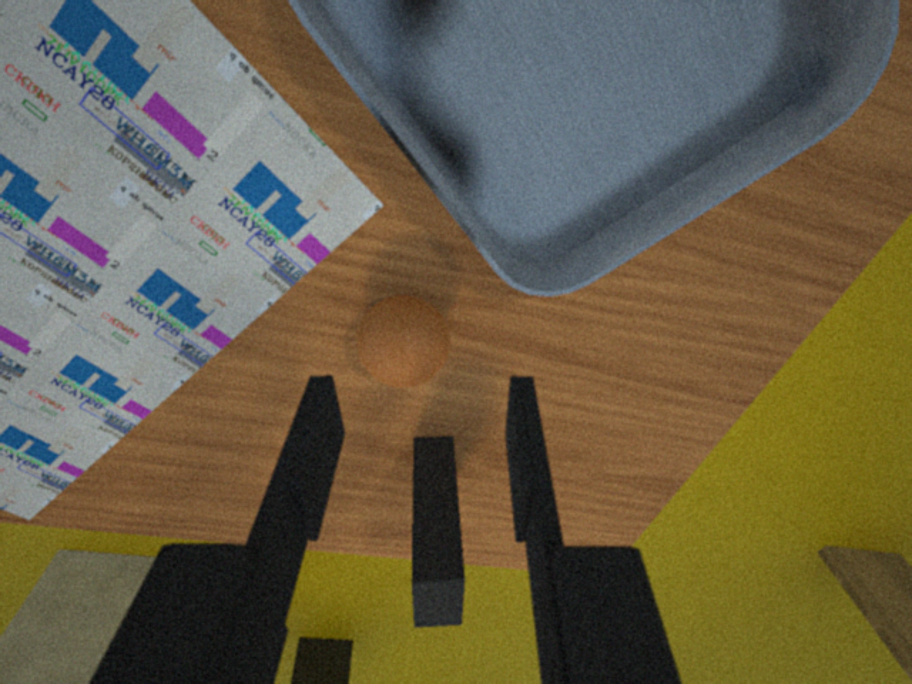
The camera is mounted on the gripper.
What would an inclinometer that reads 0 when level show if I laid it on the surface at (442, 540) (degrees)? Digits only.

90

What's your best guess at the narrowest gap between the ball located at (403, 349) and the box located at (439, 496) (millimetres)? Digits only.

59

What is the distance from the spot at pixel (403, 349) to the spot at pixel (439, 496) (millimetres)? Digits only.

89

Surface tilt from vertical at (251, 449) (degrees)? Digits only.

90

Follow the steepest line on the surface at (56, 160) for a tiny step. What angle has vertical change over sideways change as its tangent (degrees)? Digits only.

0

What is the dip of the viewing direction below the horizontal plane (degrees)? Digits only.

55

